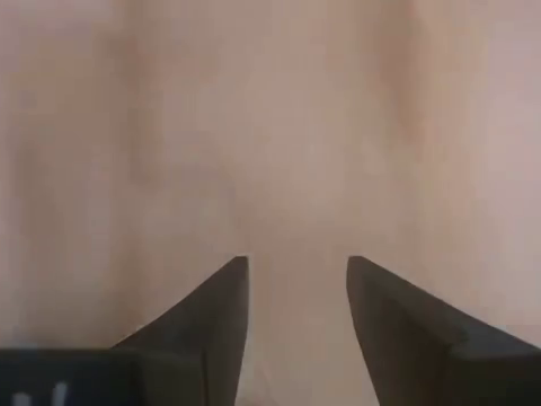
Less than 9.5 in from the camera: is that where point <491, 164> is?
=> yes
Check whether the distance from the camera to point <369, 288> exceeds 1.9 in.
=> yes
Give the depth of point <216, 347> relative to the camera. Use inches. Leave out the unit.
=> 2.5
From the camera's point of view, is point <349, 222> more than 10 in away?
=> no
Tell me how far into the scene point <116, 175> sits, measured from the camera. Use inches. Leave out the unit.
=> 6.4
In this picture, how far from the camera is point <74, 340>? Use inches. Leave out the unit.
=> 6.3
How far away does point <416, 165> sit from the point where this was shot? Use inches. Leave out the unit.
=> 7.1
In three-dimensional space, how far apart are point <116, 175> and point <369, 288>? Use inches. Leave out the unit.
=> 4.9
